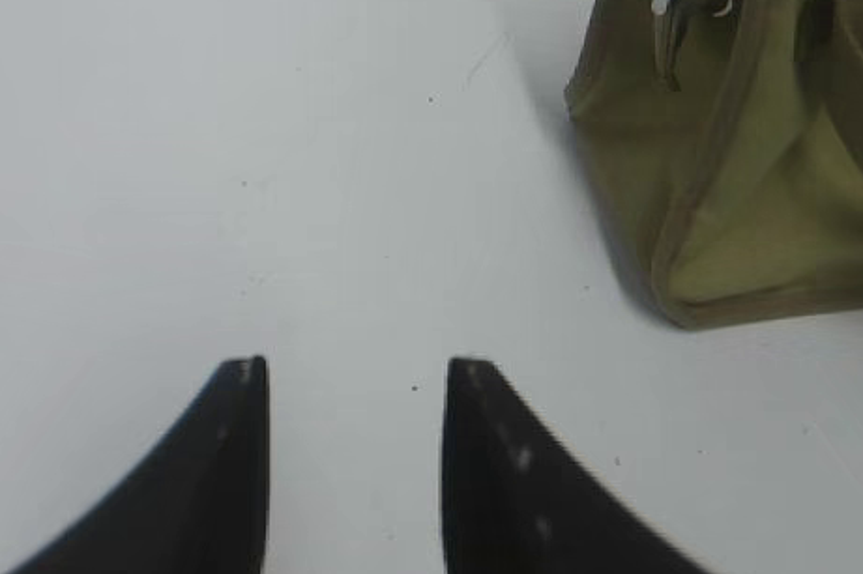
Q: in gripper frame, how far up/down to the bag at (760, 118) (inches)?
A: You'd move 1.3 inches down.
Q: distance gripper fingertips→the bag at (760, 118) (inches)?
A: 12.2 inches away.
